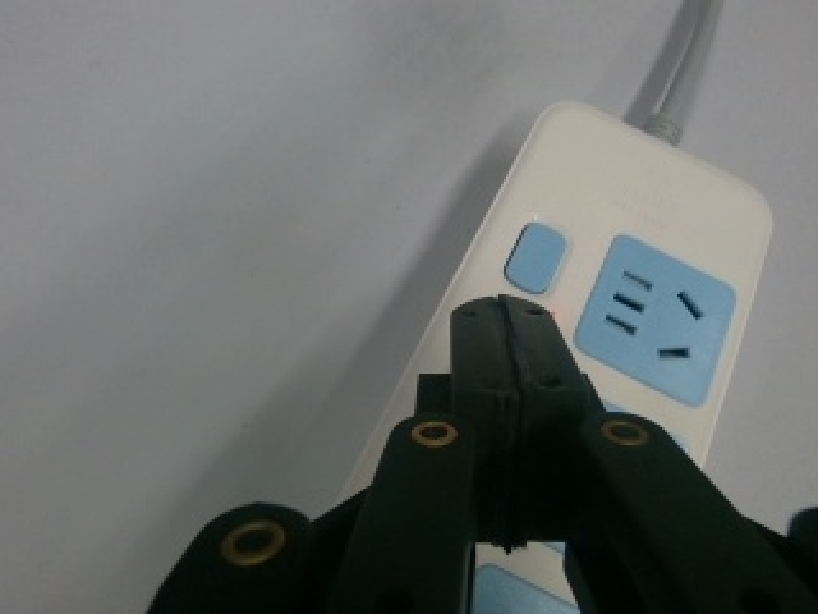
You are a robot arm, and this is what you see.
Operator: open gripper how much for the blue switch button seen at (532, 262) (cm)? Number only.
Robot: 1.1
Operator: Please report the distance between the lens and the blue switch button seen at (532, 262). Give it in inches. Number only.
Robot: 5.4
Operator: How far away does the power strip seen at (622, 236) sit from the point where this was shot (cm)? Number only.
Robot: 14.1
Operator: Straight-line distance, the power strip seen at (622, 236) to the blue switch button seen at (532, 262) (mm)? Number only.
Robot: 25
